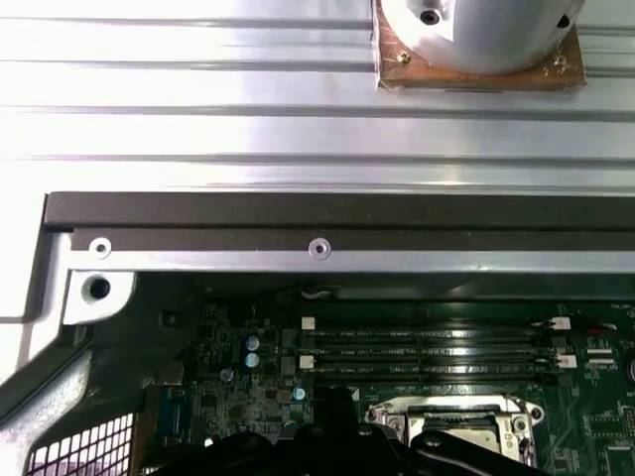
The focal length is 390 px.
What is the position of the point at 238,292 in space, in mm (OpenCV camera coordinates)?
(-42, 26, 207)

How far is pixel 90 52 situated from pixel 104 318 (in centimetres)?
29.6

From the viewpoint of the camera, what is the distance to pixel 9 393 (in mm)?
87

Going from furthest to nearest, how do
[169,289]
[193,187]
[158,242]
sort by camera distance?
[193,187] → [169,289] → [158,242]

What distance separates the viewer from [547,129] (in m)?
0.291

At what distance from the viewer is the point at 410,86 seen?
0.295 m

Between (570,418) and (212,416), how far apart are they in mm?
202

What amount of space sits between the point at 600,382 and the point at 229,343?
217mm

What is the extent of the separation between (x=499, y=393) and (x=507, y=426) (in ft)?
0.058

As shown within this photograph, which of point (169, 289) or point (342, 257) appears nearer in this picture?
point (342, 257)

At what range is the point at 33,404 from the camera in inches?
3.67

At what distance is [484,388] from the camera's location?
22.2 cm

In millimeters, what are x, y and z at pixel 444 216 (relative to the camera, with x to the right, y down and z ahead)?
(29, -6, 91)

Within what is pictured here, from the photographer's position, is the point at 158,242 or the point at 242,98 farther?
the point at 242,98

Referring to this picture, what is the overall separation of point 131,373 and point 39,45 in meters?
0.297

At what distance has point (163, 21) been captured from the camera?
12.11 inches

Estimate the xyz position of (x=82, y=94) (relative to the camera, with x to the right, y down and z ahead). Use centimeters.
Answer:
(-17.5, -11.0, 28.9)

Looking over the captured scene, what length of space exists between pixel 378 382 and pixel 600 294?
0.459ft

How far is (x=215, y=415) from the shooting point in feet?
0.710

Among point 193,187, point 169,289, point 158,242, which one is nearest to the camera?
point 158,242

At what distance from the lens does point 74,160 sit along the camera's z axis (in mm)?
276

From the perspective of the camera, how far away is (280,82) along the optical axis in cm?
29.6
